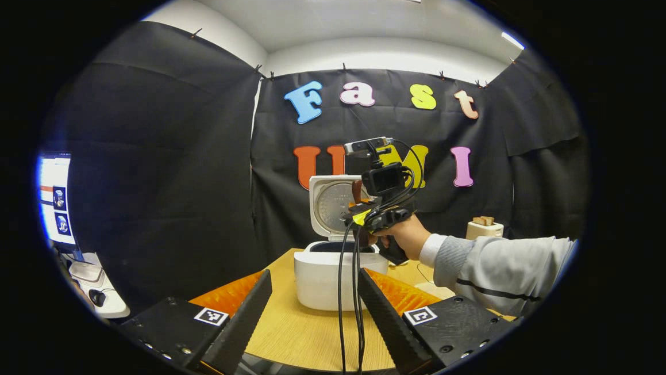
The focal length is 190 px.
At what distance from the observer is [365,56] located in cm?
108.5

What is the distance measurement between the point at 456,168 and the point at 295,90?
3.850 feet

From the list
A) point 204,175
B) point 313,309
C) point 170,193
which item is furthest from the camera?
point 204,175

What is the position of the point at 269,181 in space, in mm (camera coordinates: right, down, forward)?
(-368, -41, 1025)

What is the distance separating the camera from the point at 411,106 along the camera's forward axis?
3.170 ft

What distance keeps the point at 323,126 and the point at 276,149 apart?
12.74 inches

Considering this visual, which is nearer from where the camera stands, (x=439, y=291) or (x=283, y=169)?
(x=439, y=291)

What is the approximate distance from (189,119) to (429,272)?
4.027 ft

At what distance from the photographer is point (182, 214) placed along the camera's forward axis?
0.574 metres

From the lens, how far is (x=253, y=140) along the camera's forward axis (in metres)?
1.024

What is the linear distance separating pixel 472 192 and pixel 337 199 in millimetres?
912

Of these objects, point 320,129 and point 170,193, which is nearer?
point 170,193

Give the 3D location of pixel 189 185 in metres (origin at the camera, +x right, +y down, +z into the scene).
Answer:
(-0.619, -0.014, 0.621)

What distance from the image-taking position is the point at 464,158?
917mm

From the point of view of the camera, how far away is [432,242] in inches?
11.36

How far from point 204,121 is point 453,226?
1.523m

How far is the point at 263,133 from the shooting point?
1034mm

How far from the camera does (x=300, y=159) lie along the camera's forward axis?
103.9cm

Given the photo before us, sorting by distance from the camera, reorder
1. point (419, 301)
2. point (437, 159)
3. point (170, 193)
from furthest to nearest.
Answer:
point (437, 159) → point (170, 193) → point (419, 301)

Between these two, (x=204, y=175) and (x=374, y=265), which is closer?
(x=374, y=265)

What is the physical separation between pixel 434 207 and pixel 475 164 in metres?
0.435

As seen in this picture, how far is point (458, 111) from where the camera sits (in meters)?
0.896

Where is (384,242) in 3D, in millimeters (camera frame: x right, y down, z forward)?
(110, 131, 363)
